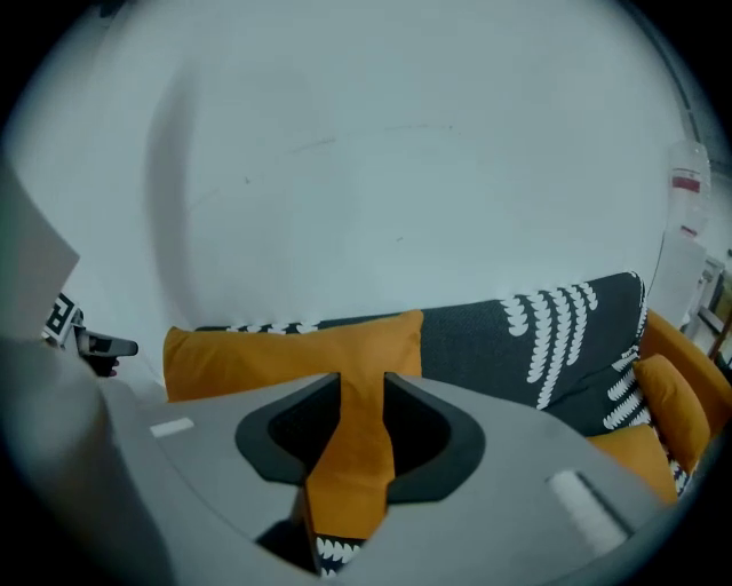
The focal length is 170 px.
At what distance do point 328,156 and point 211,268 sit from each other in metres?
0.33

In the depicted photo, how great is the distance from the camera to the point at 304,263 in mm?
282

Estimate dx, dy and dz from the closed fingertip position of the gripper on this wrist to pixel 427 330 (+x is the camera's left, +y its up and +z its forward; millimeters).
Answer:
(-112, -14, 171)

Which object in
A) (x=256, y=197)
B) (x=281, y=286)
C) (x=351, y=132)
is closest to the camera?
(x=351, y=132)

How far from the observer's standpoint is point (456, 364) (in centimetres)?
26.5

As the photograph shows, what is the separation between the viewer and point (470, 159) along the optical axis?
0.639 feet

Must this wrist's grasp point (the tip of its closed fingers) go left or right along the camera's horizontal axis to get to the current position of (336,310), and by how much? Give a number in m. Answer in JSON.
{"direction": "left", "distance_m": 0.045}

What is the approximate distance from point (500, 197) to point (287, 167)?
334 mm

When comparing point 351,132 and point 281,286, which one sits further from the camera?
point 281,286

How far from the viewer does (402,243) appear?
0.848 ft

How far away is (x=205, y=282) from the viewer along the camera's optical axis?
0.31 meters

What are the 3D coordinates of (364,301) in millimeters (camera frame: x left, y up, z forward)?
(1, -20, 305)

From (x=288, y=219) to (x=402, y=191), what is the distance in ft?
0.59

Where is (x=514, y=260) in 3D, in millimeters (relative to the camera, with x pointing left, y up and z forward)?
(-270, 55, 254)

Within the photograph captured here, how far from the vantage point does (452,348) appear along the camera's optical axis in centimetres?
26.6

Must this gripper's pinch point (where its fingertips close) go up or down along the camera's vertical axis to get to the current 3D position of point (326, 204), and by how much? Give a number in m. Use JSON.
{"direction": "up", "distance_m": 0.182}

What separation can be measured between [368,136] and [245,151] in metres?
0.20

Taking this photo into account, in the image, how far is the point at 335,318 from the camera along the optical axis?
12.60 inches

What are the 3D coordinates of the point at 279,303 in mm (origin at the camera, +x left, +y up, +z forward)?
(168, -26, 318)

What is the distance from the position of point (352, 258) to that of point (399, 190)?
0.409 feet

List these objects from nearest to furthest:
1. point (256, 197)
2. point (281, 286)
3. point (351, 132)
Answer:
point (351, 132) → point (256, 197) → point (281, 286)

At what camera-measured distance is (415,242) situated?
25.6 centimetres

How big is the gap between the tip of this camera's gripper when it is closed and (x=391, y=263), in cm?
19.9

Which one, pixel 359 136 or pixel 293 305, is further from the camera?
pixel 293 305

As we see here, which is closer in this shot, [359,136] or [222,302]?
[359,136]

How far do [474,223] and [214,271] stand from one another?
501 mm

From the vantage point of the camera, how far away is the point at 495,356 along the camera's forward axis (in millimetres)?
255
